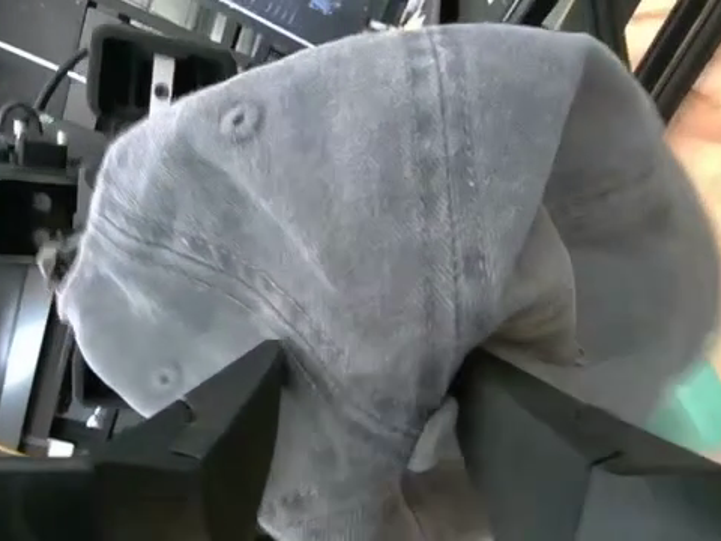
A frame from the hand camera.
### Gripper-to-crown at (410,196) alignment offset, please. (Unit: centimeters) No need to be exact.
1 cm right and 4 cm up, roughly.

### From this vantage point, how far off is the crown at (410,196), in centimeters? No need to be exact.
The depth is 9 cm.

